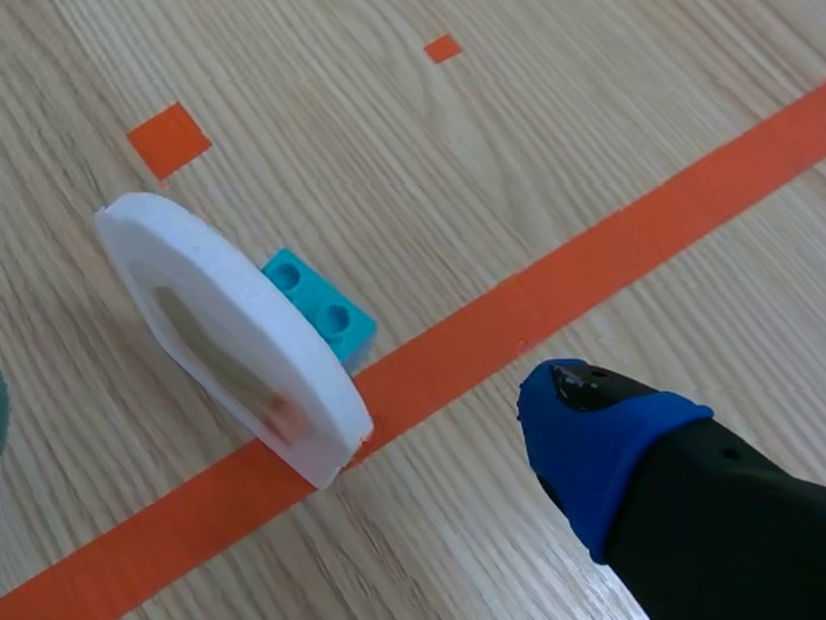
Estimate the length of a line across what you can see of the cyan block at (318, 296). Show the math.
Real size ~ 3.2 cm
Endpoints: (281, 252), (366, 352)
Apparent size = sqrt((366 - 281)**2 + (352 - 252)**2) = 131 px
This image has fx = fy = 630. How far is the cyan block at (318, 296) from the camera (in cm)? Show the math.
Depth = focal length * real size / apparent size = 630 * 3.2 / 131 = 15.4 cm
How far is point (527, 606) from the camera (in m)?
0.151
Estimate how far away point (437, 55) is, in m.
0.197
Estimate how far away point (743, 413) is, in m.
0.164
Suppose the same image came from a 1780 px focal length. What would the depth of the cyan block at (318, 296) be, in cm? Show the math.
Depth = focal length * real size / apparent size = 1780 * 3.2 / 131 = 43.5 cm
